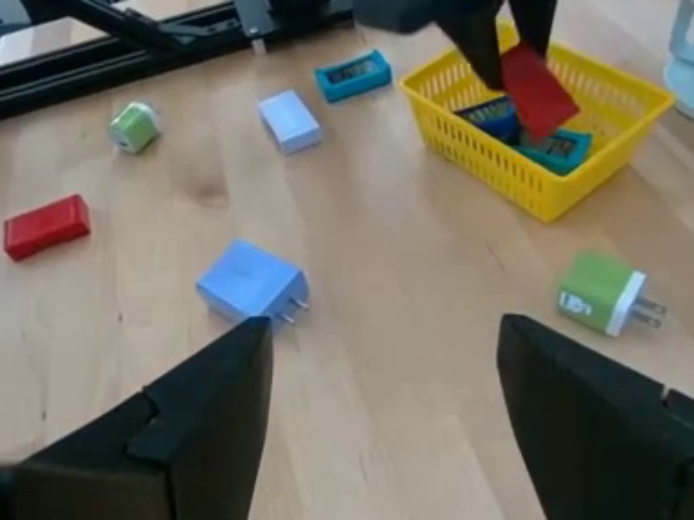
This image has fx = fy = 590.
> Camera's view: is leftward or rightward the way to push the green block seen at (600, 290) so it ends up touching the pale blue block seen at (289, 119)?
Leftward.
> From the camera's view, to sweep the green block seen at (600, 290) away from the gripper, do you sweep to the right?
Yes.
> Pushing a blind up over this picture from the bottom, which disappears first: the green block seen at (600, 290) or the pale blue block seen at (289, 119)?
The green block.
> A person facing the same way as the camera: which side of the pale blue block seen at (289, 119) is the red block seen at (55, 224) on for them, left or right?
Left.
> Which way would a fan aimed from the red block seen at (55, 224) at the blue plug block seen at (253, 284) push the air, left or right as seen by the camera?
Right.
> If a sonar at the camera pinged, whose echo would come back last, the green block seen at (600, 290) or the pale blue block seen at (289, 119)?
The pale blue block.
